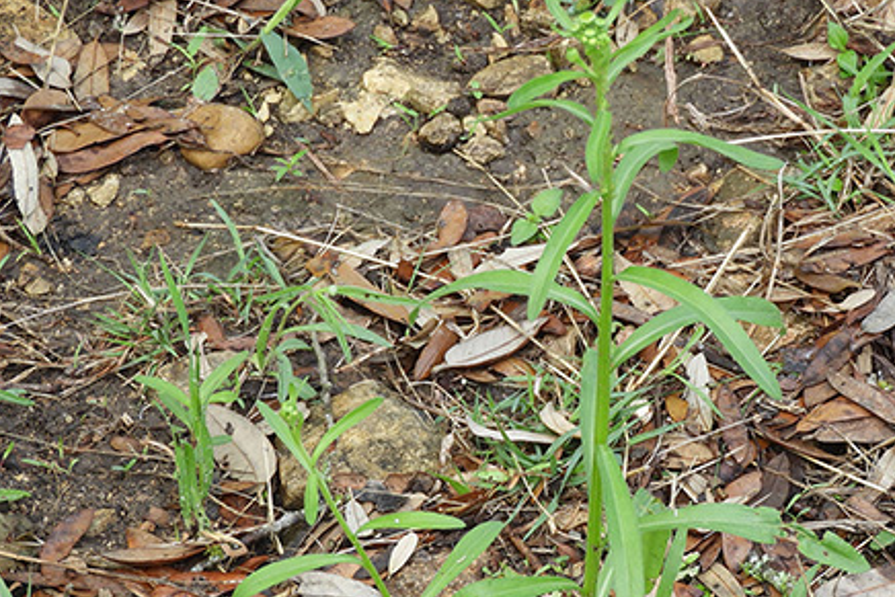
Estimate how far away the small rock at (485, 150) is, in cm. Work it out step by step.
Opposite edges: (459, 150), (505, 150)
Actual size: about 14.2 cm
Apparent size = 505 - 459 = 46 px
Focal length: about 1190 px
Distance = focal length * actual size / apparent size = 1190 * 14.2 / 46 = 367.3 cm
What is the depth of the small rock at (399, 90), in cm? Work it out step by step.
Opposite edges: (343, 119), (458, 84)
Actual size: about 37.5 cm
Apparent size = sqrt((458 - 343)^2 + (119 - 84)^2) = 120 px
Distance = focal length * actual size / apparent size = 1190 * 37.5 / 120 = 371.9 cm
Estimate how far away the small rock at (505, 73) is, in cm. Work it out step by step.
Opposite edges: (474, 92), (546, 57)
Actual size: about 25.4 cm
Apparent size = sqrt((546 - 474)^2 + (92 - 57)^2) = 80 px
Distance = focal length * actual size / apparent size = 1190 * 25.4 / 80 = 377.8 cm
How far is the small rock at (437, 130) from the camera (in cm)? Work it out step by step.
Opposite edges: (417, 132), (463, 132)
Actual size: about 14.2 cm
Apparent size = 463 - 417 = 46 px
Distance = focal length * actual size / apparent size = 1190 * 14.2 / 46 = 367.3 cm
